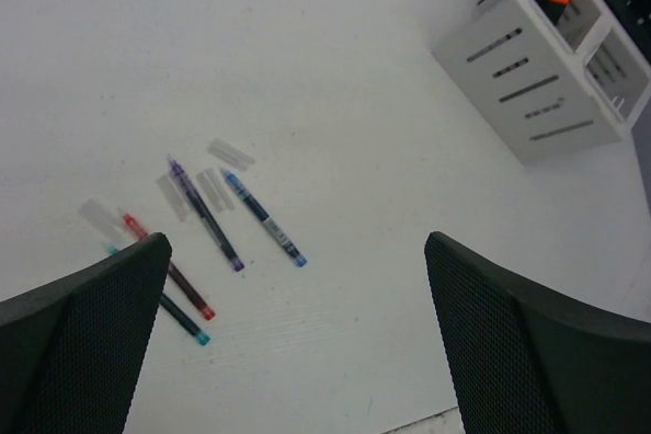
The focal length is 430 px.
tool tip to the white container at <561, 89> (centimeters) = 41.1
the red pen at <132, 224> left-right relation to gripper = left
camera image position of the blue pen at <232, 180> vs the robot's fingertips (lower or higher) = higher
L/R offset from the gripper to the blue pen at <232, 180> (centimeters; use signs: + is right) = -6.7
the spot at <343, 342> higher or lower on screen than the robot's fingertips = lower
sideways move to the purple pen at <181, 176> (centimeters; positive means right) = -11.1
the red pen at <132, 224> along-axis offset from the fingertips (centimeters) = 14.0
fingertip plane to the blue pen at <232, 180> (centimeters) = 19.3
